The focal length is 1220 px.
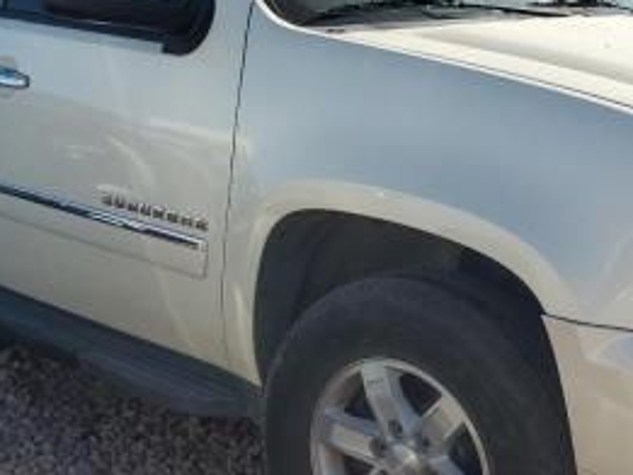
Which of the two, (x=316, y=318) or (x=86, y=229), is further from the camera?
(x=86, y=229)

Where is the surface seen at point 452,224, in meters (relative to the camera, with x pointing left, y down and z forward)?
(-0.29, -0.03, 2.58)

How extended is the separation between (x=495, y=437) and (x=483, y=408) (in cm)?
6

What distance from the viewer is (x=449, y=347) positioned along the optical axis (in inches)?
102

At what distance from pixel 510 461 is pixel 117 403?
6.60ft

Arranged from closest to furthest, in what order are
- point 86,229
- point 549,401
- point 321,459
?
point 549,401
point 321,459
point 86,229

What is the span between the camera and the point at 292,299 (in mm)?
3127

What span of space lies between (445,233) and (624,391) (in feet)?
1.68

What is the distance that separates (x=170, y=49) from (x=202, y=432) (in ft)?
4.50

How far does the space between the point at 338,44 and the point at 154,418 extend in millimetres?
1710

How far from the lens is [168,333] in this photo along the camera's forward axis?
344 centimetres

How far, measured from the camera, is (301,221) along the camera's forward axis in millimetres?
3002

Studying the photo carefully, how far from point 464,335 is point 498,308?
100 mm

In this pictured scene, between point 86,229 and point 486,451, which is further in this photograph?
point 86,229

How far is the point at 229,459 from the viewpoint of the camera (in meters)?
3.82

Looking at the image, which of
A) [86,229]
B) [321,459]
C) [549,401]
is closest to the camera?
[549,401]

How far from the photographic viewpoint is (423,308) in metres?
2.63

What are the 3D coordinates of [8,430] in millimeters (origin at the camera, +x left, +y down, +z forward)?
(989, 619, 4000)

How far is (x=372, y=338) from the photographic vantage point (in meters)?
2.74

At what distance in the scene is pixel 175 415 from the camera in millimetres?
4137

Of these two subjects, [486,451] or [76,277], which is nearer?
[486,451]

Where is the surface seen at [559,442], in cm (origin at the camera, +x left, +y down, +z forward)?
(-50, 42, 250)

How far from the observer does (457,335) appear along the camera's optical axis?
2.56 m
